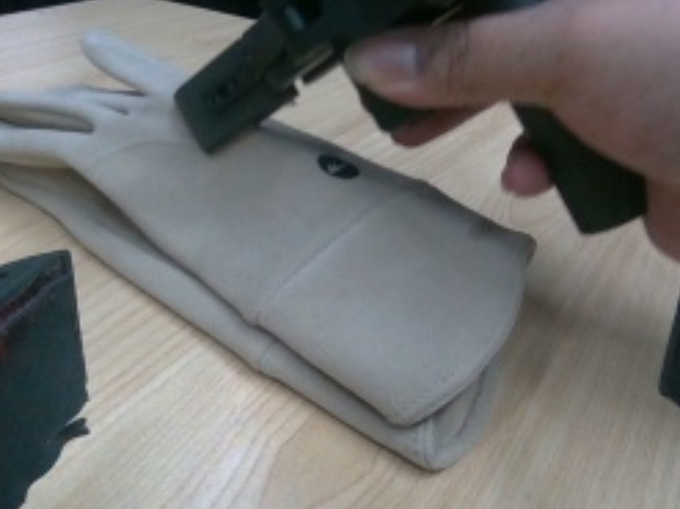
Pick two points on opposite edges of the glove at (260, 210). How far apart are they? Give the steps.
Physical size ≈ 7.3 cm
Edges: (194, 324), (305, 134)
Size in pixels = √((305 − 194)² + (324 − 134)²) = 220 px
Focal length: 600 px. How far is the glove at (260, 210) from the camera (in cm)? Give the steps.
Depth = focal length × physical size ÷ size in pixels = 600 × 7.3 ÷ 220 = 19.9 cm
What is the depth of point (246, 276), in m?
0.182
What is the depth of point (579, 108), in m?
0.135
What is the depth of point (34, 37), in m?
0.463
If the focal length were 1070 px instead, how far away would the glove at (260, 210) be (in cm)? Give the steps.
Depth = focal length × physical size ÷ size in pixels = 1070 × 7.3 ÷ 220 = 35.5 cm
